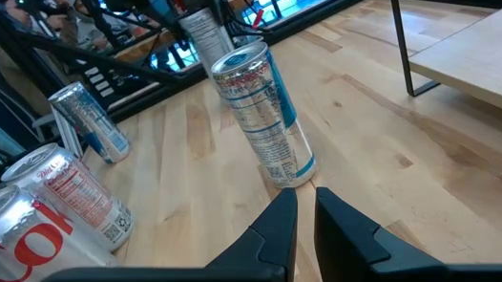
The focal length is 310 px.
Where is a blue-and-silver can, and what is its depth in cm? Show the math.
Pixel: (73, 100)
Opposite edges: (80, 133), (105, 112)
Size in the image = √((105 - 80)² + (133 - 112)²) = 33 px
Physical size ≈ 5.0 cm
Depth = focal length × physical size / size in the image = 310 × 5.0 / 33 = 47.0 cm
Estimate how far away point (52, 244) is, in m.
0.223
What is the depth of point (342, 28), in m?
0.596
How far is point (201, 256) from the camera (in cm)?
27.4
